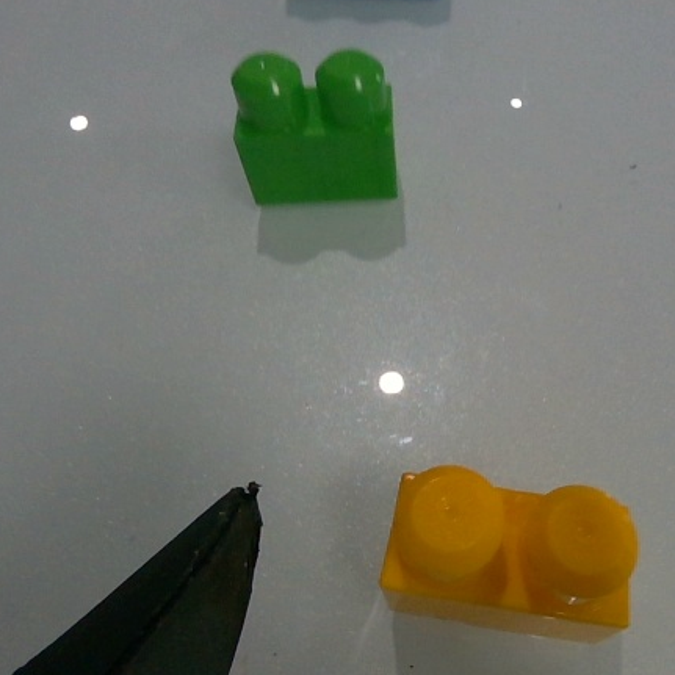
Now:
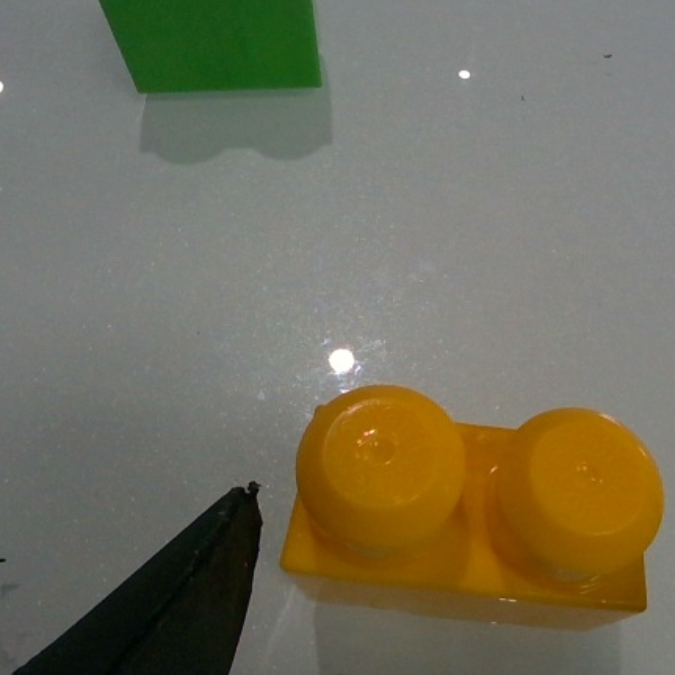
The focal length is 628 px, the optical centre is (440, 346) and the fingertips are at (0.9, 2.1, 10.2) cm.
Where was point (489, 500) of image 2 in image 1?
[521, 545]
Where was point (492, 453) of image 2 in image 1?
[525, 511]
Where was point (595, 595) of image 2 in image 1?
[593, 615]
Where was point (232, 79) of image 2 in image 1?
[329, 194]
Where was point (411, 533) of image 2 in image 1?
[468, 567]
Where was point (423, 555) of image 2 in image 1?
[476, 581]
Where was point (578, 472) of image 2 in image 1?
[579, 531]
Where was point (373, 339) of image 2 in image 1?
[440, 405]
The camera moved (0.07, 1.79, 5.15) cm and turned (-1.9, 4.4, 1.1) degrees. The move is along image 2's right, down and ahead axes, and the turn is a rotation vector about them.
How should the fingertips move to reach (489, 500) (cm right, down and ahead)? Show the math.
Match in image 1: (521, 545)
Lens distortion: small
With the camera's turn undone = (521, 545) rotated by (1.9, -4.4, -1.1) degrees = (475, 520)
Shift in y = 520 - 500 = 20 px
Pixels from centre = 520 - 346 = 174 px
Depth = (focal length · move down - pixels from centre · move ahead) / shift = (628 · 1.79 - 174 · 5.15) / 20 = (1124.12 - 896.1) / 20 = 228.02 / 20 = 11.4 cm
Right of the camera = (x - centre x) · depth / focal length = (489 - 440) · 11.4 / 628 = 0.9 cm
Down from the camera = (y - centre y) · depth / focal length = (500 - 346) · 11.4 / 628 = 2.8 cm
From the fingertips = (right, down, depth) - fingertips = (0.9, 2.8, 11.4) - (0.9, 2.1, 10.2) = (0.0, 0.7, 1.2) cm
Between the fingers? maybe
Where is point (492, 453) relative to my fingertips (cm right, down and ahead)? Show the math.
Match in image 1: (525, 511)
Lens distortion: small
With the camera's turn undone = (525, 511) rotated by (1.9, -4.4, -1.1) degrees = (479, 487)
Shift in y = 487 - 453 = 34 px
Pixels from centre = 487 - 346 = 141 px
Depth = (focal length · move down - pixels from centre · move ahead) / shift = (628 · 1.79 - 141 · 5.15) / 34 = (1124.12 - 726.15) / 34 = 397.97 / 34 = 11.7 cm
Right of the camera = (x - centre x) · depth / focal length = (492 - 440) · 11.7 / 628 = 1.0 cm
Down from the camera = (y - centre y) · depth / focal length = (453 - 346) · 11.7 / 628 = 2.0 cm
From the fingertips = (right, down, depth) - fingertips = (1.0, 2.0, 11.7) - (0.9, 2.1, 10.2) = (0.1, -0.1, 1.5) cm
Between the fingers? maybe
